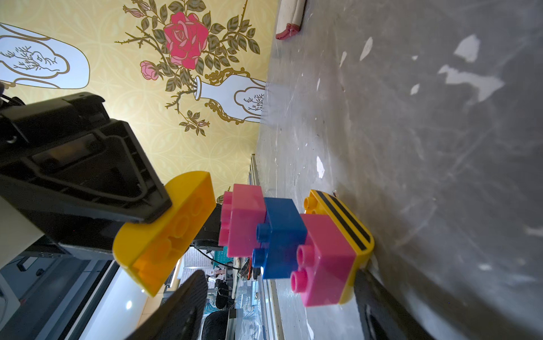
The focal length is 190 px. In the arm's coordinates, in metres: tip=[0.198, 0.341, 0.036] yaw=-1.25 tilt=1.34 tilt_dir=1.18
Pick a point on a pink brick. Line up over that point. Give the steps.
Pink brick: at (326, 259)
Spot straight below the gripper: (279, 280)
Gap right in the image ≈ 0.023 m
Gap up in the image ≈ 0.012 m
Image right, in the arm's axes = (cos(yaw), sin(yaw)) = (cos(-1.25), sin(-1.25)) = (0.315, -0.949)
Image up, in the arm's axes = (-sin(yaw), cos(yaw)) = (0.949, 0.315)
Move = gap right × image right + gap up × image up = 0.023 × (0.315, -0.949) + 0.012 × (0.949, 0.315) = (0.019, -0.018) m
Goal = tip + move = (0.198, 0.341) + (0.019, -0.018) = (0.217, 0.323) m
Distance to move = √(0.019² + (-0.018)²) = 0.026 m
Lined up already (within 0.02 m)? 0.026 ≥ 0.02, so no
